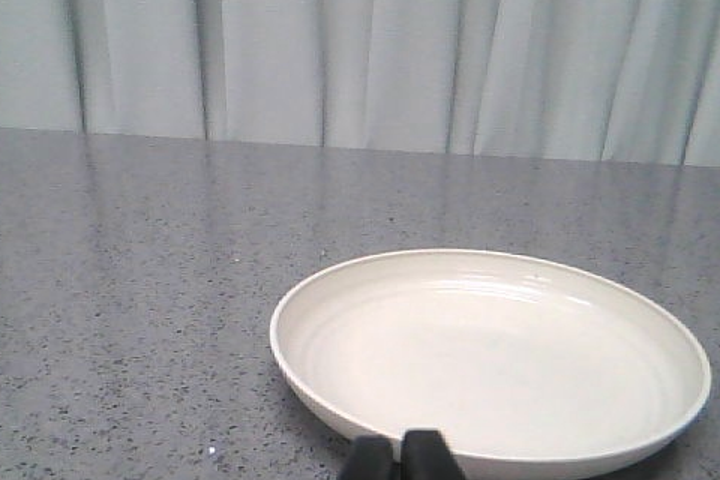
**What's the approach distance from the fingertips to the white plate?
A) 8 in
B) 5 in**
A) 8 in

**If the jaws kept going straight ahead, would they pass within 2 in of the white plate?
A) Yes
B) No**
B) No

